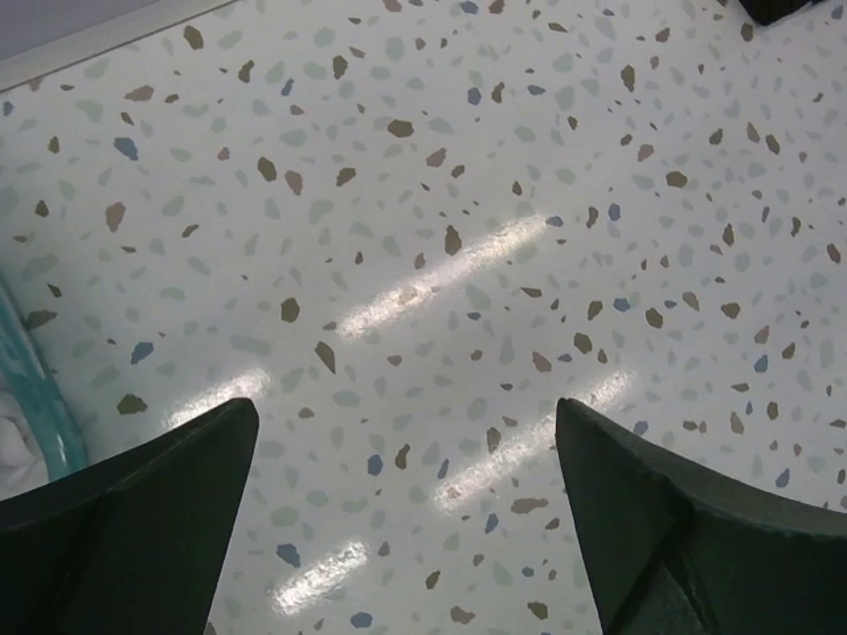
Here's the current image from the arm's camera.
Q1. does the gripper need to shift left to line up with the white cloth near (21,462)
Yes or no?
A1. Yes

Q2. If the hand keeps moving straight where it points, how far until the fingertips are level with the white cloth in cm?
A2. ~7.3 cm

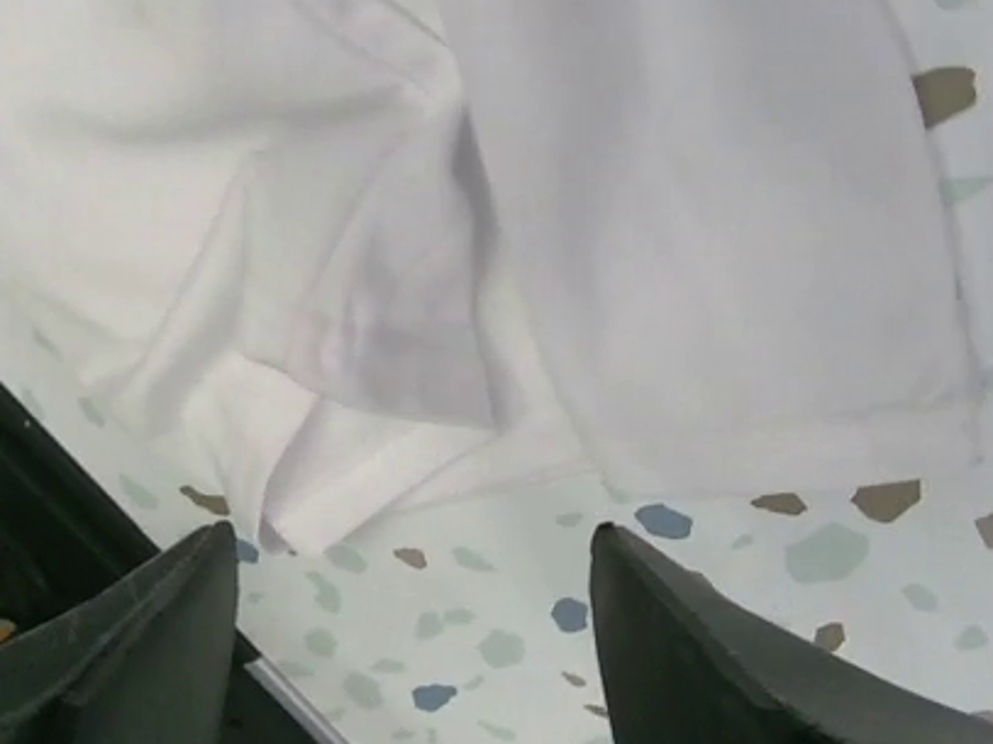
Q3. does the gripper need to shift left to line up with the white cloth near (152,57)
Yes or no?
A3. Yes

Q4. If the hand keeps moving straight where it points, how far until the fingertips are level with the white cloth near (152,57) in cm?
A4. ~13.3 cm

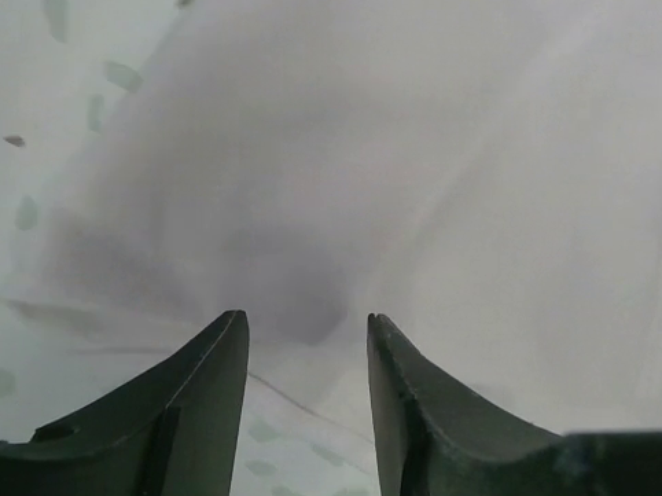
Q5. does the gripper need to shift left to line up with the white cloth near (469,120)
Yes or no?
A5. No

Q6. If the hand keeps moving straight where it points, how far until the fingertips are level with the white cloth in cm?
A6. ~5.7 cm

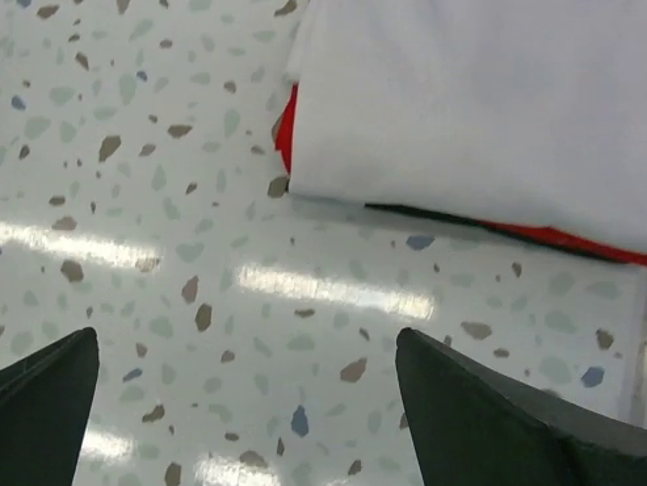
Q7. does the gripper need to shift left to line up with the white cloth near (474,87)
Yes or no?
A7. No

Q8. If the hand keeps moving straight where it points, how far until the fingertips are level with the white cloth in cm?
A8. ~19.6 cm

